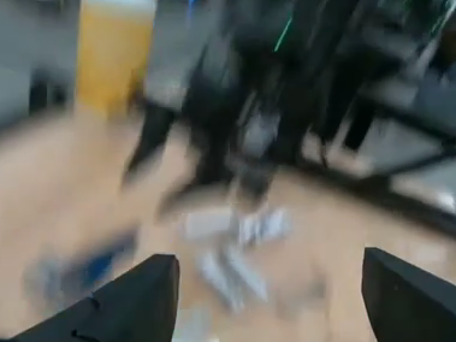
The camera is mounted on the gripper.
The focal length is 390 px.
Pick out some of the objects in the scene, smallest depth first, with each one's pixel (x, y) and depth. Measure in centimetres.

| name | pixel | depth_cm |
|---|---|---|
| white plastic object | [42, 279] | 36.5 |
| blue object | [92, 271] | 38.9 |
| white plastic object | [212, 271] | 43.1 |
| white plastic object | [234, 259] | 45.6 |

